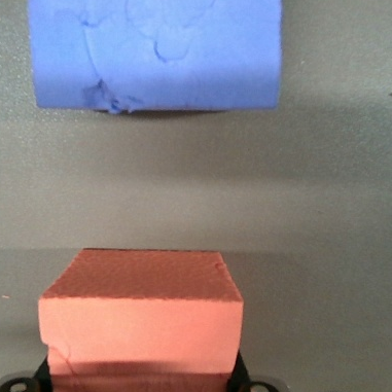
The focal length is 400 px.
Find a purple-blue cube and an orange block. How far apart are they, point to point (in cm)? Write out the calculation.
Purple-blue cube: at (153, 33), depth ≈ 9.6 cm
Orange block: at (139, 317), depth ≈ 11.8 cm
Difference in the image plane ≈ 7.4 cm
Depth difference = 11.8 - 9.6 = 2.2 cm
Total distance = √(difference in the image plane² + depth difference²) = √(7.4² + 2.2²) = 7.7 cm
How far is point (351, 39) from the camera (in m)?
0.15
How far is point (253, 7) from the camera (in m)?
0.09
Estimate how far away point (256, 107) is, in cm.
10.2
